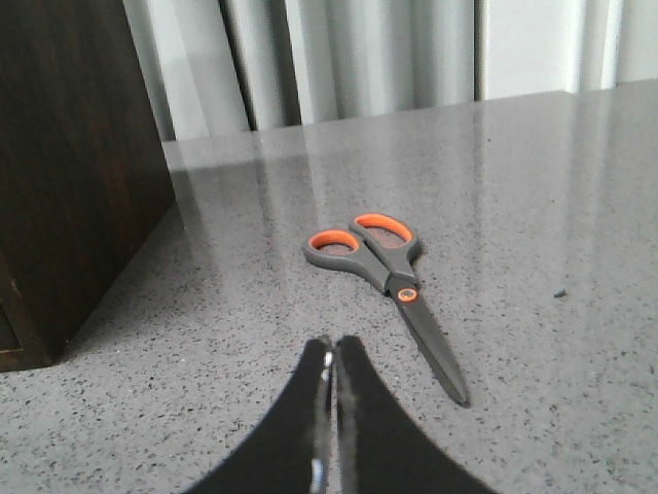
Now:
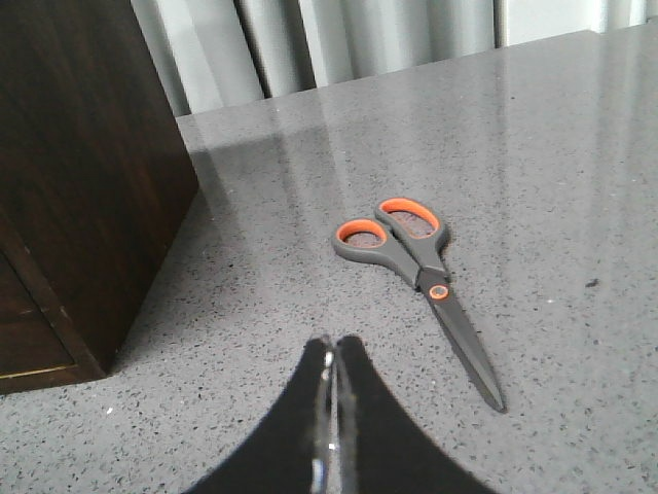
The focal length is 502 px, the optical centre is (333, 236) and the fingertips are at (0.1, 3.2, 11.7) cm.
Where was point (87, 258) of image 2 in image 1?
[48, 238]
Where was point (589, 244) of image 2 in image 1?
[558, 261]
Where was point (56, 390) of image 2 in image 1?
out of view
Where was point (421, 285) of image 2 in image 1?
[390, 288]
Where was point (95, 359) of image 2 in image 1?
[42, 345]
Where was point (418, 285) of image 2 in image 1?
[388, 289]
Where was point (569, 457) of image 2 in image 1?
[532, 450]
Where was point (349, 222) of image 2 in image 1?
[322, 232]
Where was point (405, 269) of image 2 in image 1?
[375, 274]
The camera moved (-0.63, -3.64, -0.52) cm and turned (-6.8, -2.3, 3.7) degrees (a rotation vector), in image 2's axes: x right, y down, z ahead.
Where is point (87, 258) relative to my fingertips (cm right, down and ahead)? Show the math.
Same point in image 1: (48, 238)
Lens distortion: small
Corrected for the turn = (48, 238) rotated by (6.8, 2.3, -3.7) degrees = (72, 196)
Disparity in y = 196 - 258 = -62 px
Pixels from centre = 196 - 236 = -40 px
Depth = (focal length * move down - pixels from centre * move ahead) / disparity = (502 * (-3.64) - (-40) * (-0.52)) / (-62) = (-1827.28 - 20.8) / (-62) = -1848.08 / (-62) = 29.8 cm
Right of the camera: about -14.4 cm
Down from the camera: about 1.3 cm
From the fingertips = (right, down, depth) - fingertips = (-14.4, 1.3, 29.8) - (0.1, 3.2, 11.7) = (-14.5, -1.9, 18.1) cm
Would closing now pinch that exact spot? no
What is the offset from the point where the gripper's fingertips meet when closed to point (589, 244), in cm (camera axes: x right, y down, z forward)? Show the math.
Same point in image 1: (558, 261)
Lens distortion: small
Corrected for the turn = (558, 261) rotated by (6.8, 2.3, -3.7) degrees = (583, 186)
Disparity in y = 186 - 244 = -58 px
Pixels from centre = 186 - 236 = -50 px
Depth = (focal length * move down - pixels from centre * move ahead) / disparity = (502 * (-3.64) - (-50) * (-0.52)) / (-58) = (-1827.28 - 26) / (-58) = -1853.28 / (-58) = 32.0 cm
Right of the camera: about 16.1 cm
Down from the camera: about 0.5 cm
From the fingertips = (right, down, depth) - fingertips = (16.1, 0.5, 32.0) - (0.1, 3.2, 11.7) = (16.0, -2.7, 20.3) cm
Would closing now pinch that exact spot? no
